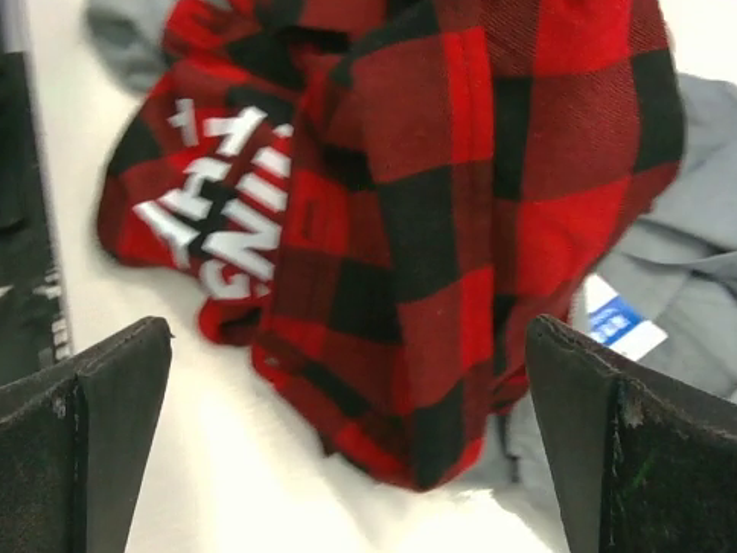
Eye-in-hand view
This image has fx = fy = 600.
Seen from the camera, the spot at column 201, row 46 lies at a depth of 319 mm.
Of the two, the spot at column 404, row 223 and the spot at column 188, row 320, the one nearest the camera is the spot at column 404, row 223.
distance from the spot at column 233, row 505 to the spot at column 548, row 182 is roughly 208 mm
